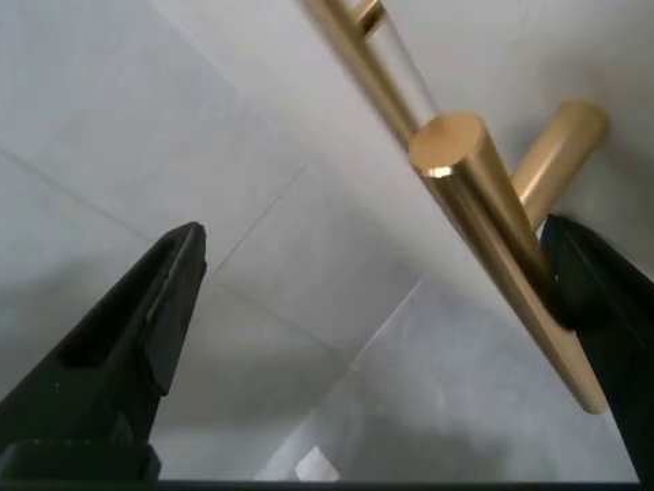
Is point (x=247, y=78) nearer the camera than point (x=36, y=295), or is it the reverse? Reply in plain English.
Comparing point (x=247, y=78) with point (x=36, y=295), the nearer to the camera is point (x=247, y=78).
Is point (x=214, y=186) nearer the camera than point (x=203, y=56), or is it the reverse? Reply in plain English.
Comparing point (x=214, y=186) with point (x=203, y=56), the nearer to the camera is point (x=203, y=56).
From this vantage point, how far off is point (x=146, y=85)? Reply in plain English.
From where the picture was taken, point (x=146, y=85) is about 428 millimetres away.
